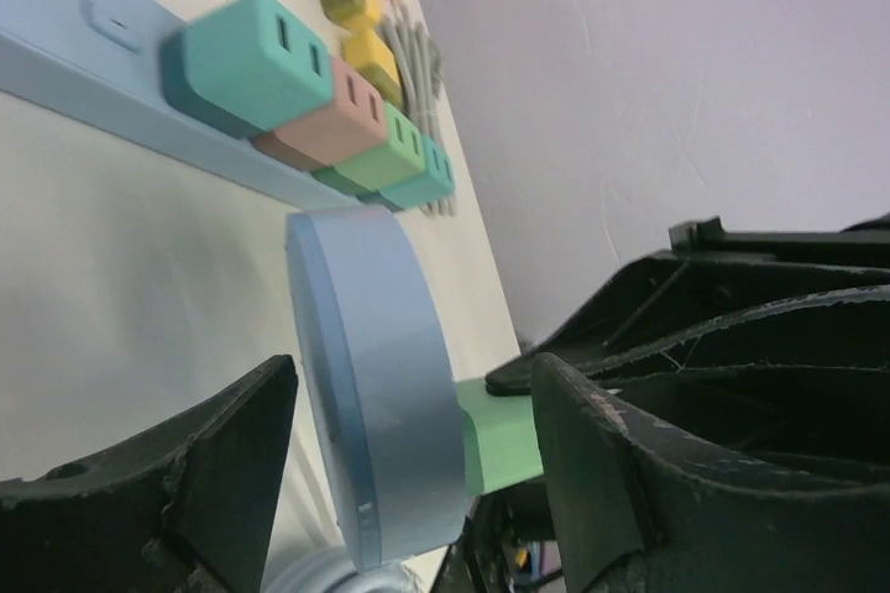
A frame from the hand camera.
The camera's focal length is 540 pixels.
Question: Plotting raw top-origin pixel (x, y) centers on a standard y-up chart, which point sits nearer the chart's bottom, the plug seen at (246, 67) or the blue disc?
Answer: the plug

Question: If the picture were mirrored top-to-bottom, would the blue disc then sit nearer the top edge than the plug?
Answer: yes

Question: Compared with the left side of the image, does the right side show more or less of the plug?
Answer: less

